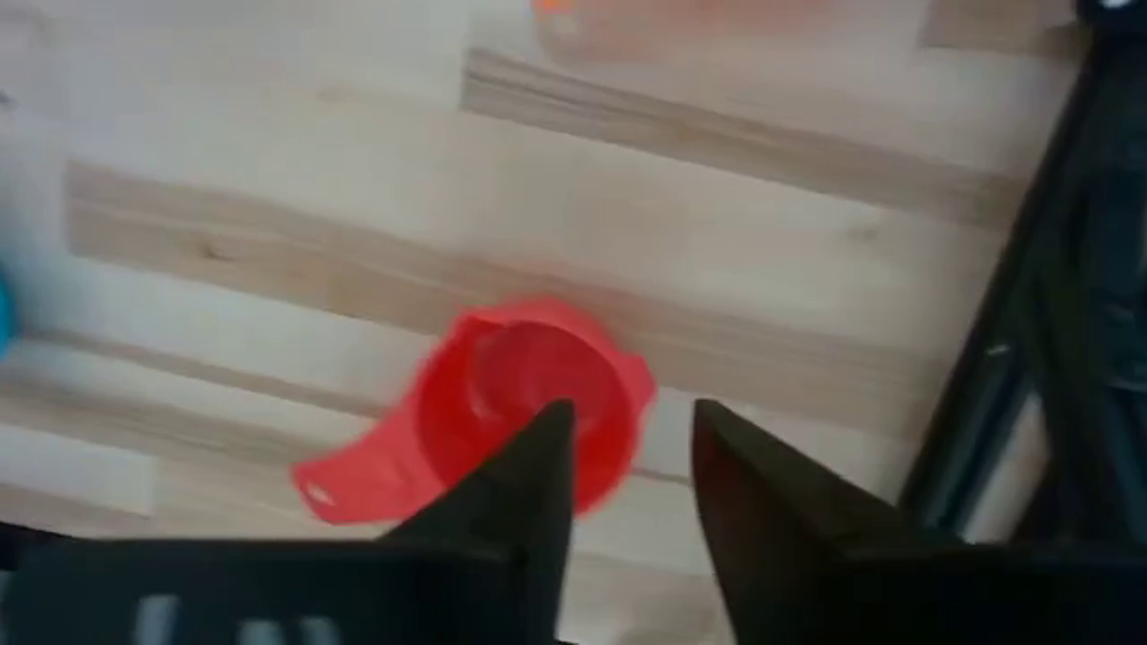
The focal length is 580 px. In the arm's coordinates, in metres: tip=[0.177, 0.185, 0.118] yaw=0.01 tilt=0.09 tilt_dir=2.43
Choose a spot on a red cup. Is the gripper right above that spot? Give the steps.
Red cup: at (527, 355)
Going straight down, the gripper lands at: (632, 279)
Gap right in the image ≈ -0.041 m
Gap up in the image ≈ -0.030 m
Image right, in the arm's axes = (cos(yaw), sin(yaw)) = (cos(0.01), sin(0.01)) = (1.000, 0.010)
Image up, in the arm's axes = (-sin(yaw), cos(yaw)) = (-0.010, 1.000)
Move = gap right * image right + gap up * image up = -0.041 * (1.000, 0.010) + (-0.030) * (-0.010, 1.000) = (-0.041, -0.030) m
Goal = tip + move = (0.177, 0.185) + (-0.041, -0.030) = (0.136, 0.155) m
Distance to move = sqrt((-0.041)^2 + (-0.030)^2) = 0.051 m
Lined up (within 0.02 m)? 0.051 >= 0.02, so no
